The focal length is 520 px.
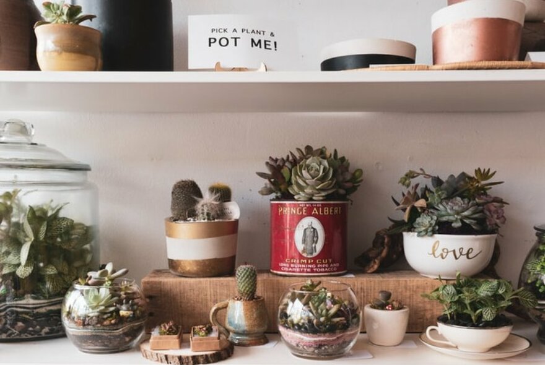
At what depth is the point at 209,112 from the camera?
2.86 ft

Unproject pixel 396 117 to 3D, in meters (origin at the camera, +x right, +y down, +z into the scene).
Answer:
(0.21, -0.11, 0.87)

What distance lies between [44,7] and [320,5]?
0.43 metres

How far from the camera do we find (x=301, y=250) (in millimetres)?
737

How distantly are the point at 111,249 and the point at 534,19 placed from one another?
75 centimetres

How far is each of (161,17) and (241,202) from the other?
32 cm

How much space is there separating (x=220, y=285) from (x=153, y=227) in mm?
202

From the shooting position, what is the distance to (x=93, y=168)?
2.87 ft

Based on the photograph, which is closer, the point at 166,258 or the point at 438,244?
the point at 438,244

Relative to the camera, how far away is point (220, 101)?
2.53 feet

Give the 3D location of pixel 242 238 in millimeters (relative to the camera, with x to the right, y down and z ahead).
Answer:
(-51, 94, 873)

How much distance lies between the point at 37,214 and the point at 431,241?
21.6 inches

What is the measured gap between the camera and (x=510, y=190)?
0.86 meters

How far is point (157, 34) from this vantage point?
0.73 meters

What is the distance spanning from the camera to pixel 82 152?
87 cm

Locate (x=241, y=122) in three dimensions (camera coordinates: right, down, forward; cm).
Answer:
(-5, -10, 87)

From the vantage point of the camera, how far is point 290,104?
79cm

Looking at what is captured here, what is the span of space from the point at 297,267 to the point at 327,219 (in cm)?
8

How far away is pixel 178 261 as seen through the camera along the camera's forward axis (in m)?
0.75

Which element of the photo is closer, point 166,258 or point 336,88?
point 336,88

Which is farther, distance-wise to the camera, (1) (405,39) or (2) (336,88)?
(1) (405,39)
